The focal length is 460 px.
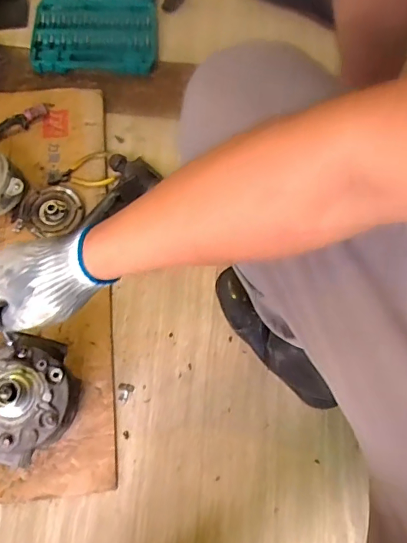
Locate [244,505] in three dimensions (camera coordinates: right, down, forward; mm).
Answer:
(53, 313, 647)

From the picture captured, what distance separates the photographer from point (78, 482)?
624 millimetres

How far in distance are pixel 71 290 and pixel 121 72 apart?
681 mm

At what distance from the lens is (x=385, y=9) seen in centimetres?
55.6

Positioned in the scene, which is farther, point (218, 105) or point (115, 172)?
point (115, 172)

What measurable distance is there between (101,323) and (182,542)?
1.014 ft

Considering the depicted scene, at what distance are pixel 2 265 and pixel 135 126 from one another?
22.61 inches

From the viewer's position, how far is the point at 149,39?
906 mm

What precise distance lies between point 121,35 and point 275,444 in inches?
31.77

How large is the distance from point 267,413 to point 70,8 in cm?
87.5

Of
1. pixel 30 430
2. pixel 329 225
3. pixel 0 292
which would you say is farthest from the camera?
pixel 30 430

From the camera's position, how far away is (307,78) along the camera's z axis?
0.377 metres

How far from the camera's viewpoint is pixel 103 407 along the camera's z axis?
2.164 feet

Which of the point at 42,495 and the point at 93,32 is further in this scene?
the point at 93,32

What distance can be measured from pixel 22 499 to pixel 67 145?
0.569 meters

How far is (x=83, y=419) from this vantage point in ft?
2.141

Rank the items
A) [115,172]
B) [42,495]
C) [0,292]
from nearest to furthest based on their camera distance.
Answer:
[0,292] < [42,495] < [115,172]

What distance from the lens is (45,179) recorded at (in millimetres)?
788

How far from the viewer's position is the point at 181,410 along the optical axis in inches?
26.78

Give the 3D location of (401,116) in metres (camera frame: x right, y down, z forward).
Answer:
(0.102, -0.080, 0.240)

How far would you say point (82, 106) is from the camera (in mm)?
830

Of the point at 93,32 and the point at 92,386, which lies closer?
the point at 92,386

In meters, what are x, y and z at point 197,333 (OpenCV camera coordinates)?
(-0.012, 0.094, 0.719)
